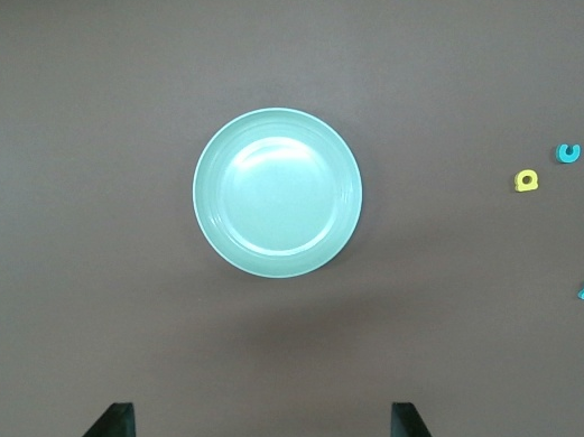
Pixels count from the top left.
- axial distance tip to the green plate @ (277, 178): 37 cm
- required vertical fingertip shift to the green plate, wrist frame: 11 cm up
